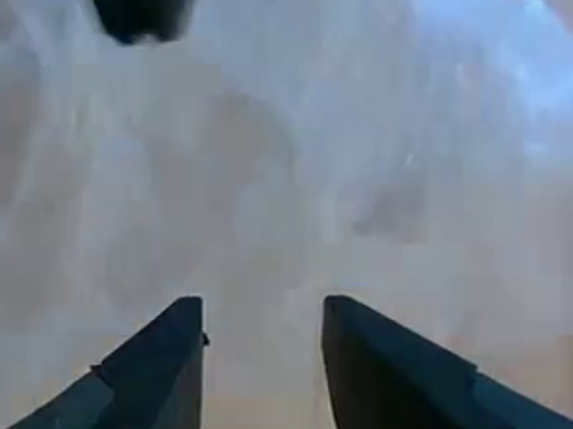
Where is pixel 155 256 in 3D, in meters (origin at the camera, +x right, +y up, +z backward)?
(-0.049, -0.016, -0.222)

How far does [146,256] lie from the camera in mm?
222

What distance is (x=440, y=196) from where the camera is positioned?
257mm

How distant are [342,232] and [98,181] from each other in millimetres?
97

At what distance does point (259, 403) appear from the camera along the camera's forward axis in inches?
8.10

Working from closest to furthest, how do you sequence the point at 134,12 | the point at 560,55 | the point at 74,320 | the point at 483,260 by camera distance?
the point at 134,12 → the point at 74,320 → the point at 483,260 → the point at 560,55

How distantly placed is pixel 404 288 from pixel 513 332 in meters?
0.042

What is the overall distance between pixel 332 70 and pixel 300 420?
0.151m

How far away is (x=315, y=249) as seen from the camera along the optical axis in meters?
0.236

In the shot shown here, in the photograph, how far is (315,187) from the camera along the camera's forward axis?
9.78 inches

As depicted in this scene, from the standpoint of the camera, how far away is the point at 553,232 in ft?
0.847

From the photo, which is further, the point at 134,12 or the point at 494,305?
the point at 494,305

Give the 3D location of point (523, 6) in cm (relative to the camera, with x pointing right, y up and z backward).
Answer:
(11.2, 10.0, -31.5)

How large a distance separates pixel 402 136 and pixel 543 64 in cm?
8.3

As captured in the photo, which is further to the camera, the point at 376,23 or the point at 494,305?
the point at 376,23

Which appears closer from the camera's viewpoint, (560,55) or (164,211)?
(164,211)

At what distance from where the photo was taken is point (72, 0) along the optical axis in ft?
0.886

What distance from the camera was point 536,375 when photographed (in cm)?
22.9

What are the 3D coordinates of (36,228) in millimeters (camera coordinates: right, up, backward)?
(-94, -5, -218)

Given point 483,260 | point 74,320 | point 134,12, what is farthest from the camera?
point 483,260

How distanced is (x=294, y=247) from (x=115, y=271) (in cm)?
6.8

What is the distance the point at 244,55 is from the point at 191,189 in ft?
0.237

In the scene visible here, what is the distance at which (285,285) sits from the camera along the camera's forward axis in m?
0.227
